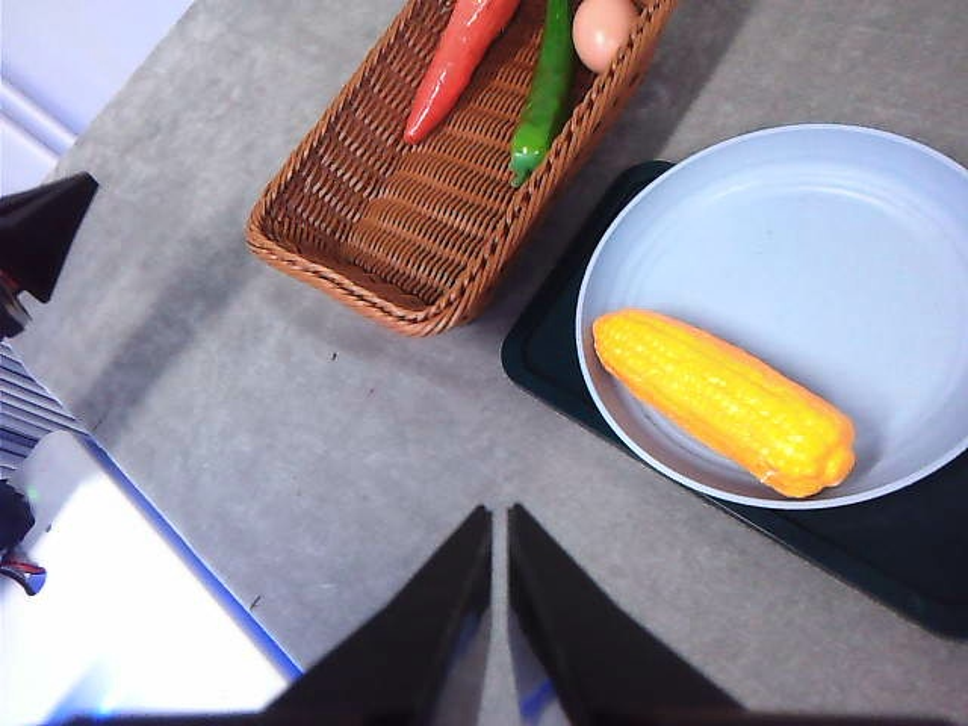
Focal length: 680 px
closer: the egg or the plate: the plate
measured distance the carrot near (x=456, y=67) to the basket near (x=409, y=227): 11.5 cm
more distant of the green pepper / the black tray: the green pepper
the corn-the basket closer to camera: the corn
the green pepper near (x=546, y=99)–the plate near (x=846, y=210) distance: 18.7 cm
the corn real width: 4.4 cm
